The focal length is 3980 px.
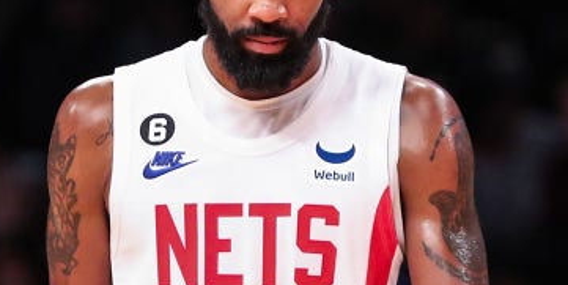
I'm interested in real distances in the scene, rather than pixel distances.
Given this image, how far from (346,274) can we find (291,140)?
1.18 feet

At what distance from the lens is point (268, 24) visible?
8117 mm

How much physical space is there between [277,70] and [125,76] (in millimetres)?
546

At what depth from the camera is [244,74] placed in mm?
8429

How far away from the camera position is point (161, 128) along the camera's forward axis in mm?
8593

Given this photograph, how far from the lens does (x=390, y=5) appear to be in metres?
18.9

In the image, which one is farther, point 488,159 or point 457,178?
point 488,159

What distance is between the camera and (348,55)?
8.82 meters

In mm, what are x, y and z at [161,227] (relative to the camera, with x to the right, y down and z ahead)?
(-260, 180, 8414)

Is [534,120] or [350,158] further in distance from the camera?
[534,120]

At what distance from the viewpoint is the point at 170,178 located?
845cm

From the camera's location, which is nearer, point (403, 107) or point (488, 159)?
point (403, 107)

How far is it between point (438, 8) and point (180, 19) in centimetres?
126

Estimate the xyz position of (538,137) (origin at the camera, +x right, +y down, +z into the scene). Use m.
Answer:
(1.15, -0.02, 17.95)

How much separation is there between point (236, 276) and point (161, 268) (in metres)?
0.19

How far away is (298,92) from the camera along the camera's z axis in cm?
858

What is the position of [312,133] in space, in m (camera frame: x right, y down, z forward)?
(0.06, -0.02, 8.54)

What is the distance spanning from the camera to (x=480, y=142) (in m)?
17.7

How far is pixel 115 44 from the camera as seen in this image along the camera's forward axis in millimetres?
18842

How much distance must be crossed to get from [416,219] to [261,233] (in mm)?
324

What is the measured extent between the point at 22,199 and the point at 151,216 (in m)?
9.22
